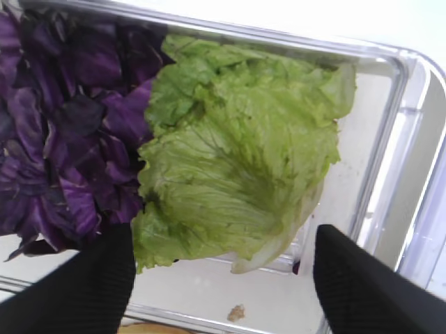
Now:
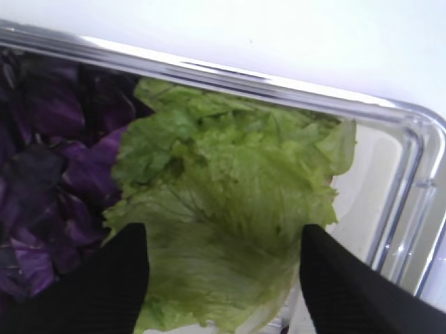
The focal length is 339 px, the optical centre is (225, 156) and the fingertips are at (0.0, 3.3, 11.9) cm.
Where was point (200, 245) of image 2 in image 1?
[220, 180]
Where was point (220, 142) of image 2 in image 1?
[236, 85]
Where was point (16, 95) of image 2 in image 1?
[65, 49]
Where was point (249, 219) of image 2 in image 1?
[262, 151]
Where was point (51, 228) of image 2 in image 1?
[94, 169]
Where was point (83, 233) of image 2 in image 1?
[120, 172]
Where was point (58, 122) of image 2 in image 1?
[99, 73]
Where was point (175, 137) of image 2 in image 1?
[197, 82]
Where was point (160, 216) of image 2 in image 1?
[186, 154]
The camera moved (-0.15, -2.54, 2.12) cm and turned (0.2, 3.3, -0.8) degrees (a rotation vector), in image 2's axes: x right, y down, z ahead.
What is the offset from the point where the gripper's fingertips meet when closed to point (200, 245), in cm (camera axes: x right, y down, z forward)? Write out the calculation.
Match in image 1: (220, 180)
Lens distortion: small
Without the rotation = (220, 180) rotated by (-0.2, -3.3, 0.8) degrees = (200, 181)
Disparity in y = 181 - 245 = -64 px
Pixels from centre = 181 - 156 = 25 px
Depth = (focal length · move down - pixels from centre · move ahead) / disparity = (339 · (-2.54) - 25 · 2.12) / (-64) = (-861.06 - 53) / (-64) = -914.06 / (-64) = 14.3 cm
Right of the camera = (x - centre x) · depth / focal length = (200 - 225) · 14.3 / 339 = -1.1 cm
Down from the camera = (y - centre y) · depth / focal length = (245 - 156) · 14.3 / 339 = 3.8 cm
Offset = (right, down, depth) - fingertips = (-1.1, 3.8, 14.3) - (0.0, 3.3, 11.9) = (-1.1, 0.5, 2.4) cm
Would the fingertips close on that exact spot? no
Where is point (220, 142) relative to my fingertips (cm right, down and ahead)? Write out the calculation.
Match in image 1: (236, 85)
Lens distortion: small
Without the rotation = (236, 85) rotated by (-0.2, -3.3, 0.8) degrees = (217, 86)
Disparity in y = 86 - 142 = -56 px
Pixels from centre = 86 - 156 = -70 px
Depth = (focal length · move down - pixels from centre · move ahead) / disparity = (339 · (-2.54) - (-70) · 2.12) / (-56) = (-861.06 - (-148.4)) / (-56) = -712.66 / (-56) = 12.7 cm
Right of the camera = (x - centre x) · depth / focal length = (220 - 225) · 12.7 / 339 = -0.2 cm
Down from the camera = (y - centre y) · depth / focal length = (142 - 156) · 12.7 / 339 = -0.5 cm
Offset = (right, down, depth) - fingertips = (-0.2, -0.5, 12.7) - (0.0, 3.3, 11.9) = (-0.2, -3.8, 0.8) cm
Would the fingertips close on that exact spot? no
